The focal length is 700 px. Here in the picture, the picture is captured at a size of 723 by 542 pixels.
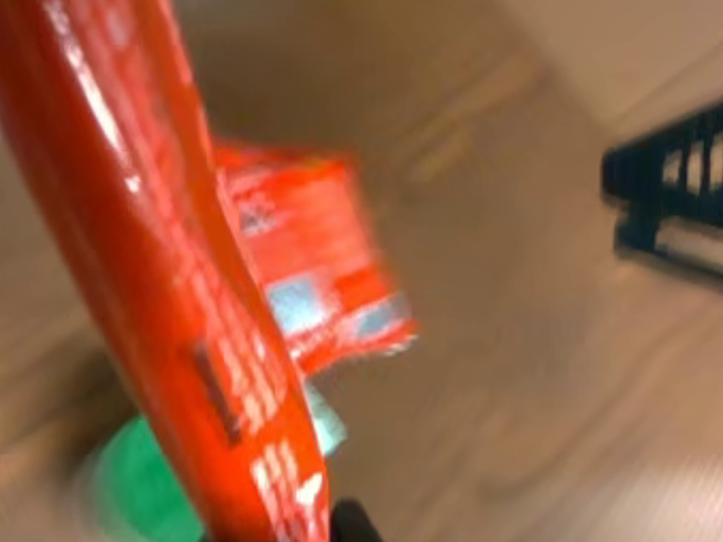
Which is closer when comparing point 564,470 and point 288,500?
point 288,500

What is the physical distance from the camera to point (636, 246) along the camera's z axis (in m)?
0.29

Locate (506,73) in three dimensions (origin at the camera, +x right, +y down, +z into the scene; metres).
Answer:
(0.133, -0.185, 0.677)

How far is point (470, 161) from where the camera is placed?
59.9 cm

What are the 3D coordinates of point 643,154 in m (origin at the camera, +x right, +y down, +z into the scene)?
(0.071, -0.029, 0.187)

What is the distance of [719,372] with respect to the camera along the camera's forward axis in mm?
664

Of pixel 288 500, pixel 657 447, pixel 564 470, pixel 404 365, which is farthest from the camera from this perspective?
pixel 657 447

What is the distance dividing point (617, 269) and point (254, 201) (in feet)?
1.22

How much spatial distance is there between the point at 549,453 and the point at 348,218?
22.9 cm

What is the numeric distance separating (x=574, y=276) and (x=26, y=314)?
440 millimetres

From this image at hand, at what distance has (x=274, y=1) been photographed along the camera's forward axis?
1.817ft

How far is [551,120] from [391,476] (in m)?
0.40

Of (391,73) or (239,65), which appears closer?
(239,65)

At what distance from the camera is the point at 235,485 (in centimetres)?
6.4

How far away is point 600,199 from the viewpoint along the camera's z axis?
2.210 ft

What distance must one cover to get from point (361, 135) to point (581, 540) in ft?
1.10

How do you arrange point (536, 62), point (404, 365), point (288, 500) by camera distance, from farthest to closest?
point (536, 62)
point (404, 365)
point (288, 500)

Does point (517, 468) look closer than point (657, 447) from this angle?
Yes

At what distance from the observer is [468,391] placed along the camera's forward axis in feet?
1.64

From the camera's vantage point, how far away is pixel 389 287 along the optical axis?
0.50 m

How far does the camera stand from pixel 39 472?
32.9 cm

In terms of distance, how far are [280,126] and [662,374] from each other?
0.39 meters

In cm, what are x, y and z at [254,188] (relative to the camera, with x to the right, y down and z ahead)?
(-6.6, -5.0, 41.9)
